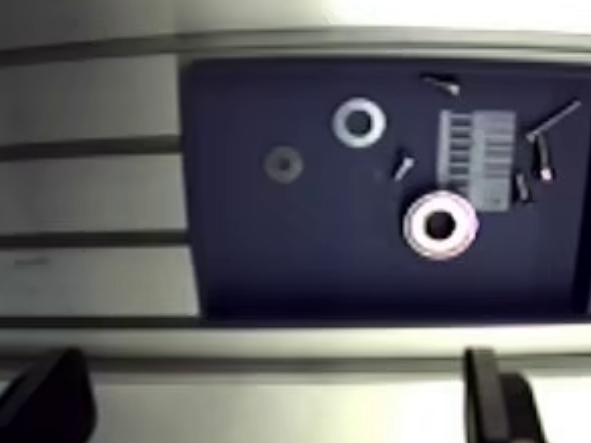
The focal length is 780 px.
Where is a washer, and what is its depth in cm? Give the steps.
Location: (440, 219)
Edges: (415, 251), (466, 199)
Span in pixels = √((466 − 415)² + (251 − 199)²) = 73 px
Physical span ≈ 3.5 cm
Depth = focal length × physical span ÷ span in pixels = 780 × 3.5 ÷ 73 = 37.4 cm
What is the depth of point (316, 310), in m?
0.395
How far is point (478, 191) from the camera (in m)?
0.376
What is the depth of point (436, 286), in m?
0.396
